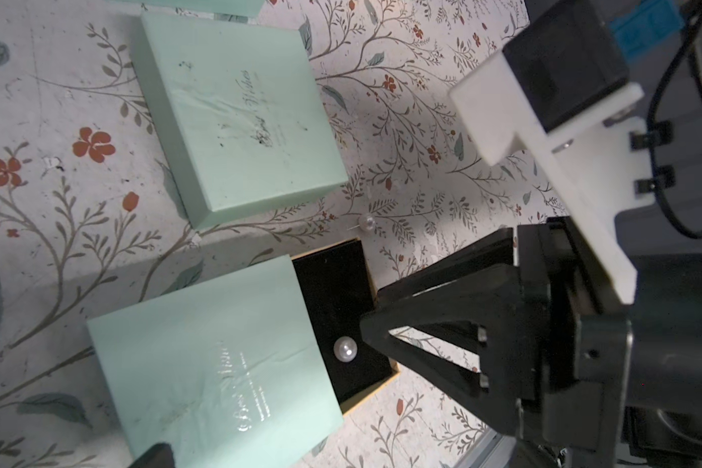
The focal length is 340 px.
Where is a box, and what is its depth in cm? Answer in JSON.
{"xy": [227, 83], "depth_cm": 17.5}
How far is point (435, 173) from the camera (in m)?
0.33
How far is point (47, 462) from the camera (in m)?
0.14
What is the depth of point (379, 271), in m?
0.27
